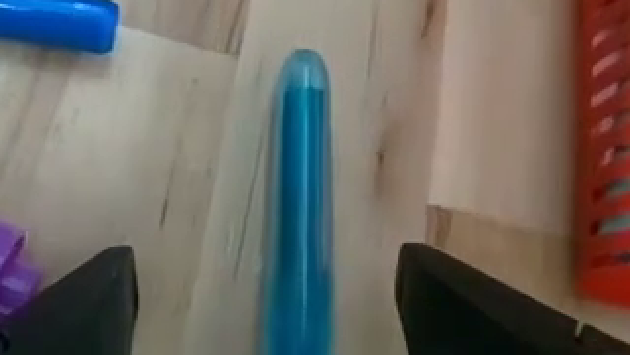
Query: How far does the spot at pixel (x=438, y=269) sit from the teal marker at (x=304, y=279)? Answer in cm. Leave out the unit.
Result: 2.0
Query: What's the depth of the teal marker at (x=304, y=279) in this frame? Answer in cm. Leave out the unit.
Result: 10.2
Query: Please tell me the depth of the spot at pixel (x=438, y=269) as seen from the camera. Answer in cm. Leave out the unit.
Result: 9.7
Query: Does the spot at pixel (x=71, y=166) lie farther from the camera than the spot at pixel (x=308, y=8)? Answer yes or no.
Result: no
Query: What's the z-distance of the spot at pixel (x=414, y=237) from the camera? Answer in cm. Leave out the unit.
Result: 12.5
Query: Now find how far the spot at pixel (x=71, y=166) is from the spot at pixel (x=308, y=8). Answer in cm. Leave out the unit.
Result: 5.5
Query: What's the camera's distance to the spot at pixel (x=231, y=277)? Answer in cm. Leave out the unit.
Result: 10.9
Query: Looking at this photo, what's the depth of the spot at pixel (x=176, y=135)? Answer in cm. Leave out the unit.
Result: 10.9
